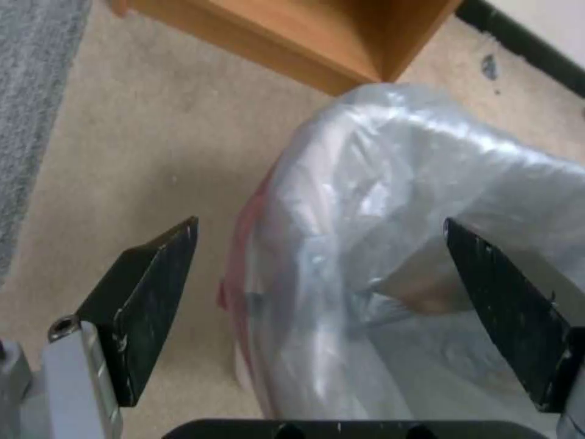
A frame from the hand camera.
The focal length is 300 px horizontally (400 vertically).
- point column 522, row 86 depth (from camera): 787 millimetres
- point column 519, row 58 depth: 806 millimetres
- point column 231, row 105 depth: 422 millimetres
- distance camera to point column 177, row 192: 365 millimetres
